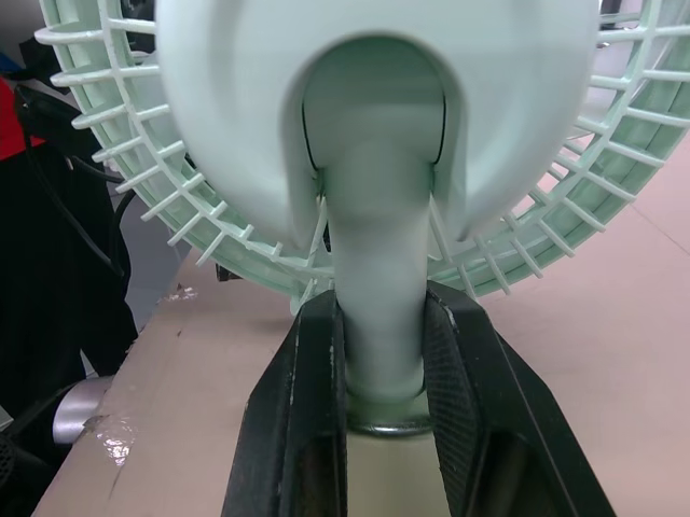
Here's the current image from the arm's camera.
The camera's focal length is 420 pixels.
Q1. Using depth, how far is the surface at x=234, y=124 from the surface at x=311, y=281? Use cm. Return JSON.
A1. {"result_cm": 6.3}

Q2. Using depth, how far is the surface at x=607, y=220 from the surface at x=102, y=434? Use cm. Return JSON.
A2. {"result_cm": 22.6}

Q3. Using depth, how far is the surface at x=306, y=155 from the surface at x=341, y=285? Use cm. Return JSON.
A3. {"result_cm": 2.6}

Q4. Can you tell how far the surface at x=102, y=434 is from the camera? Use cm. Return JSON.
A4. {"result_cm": 20.0}

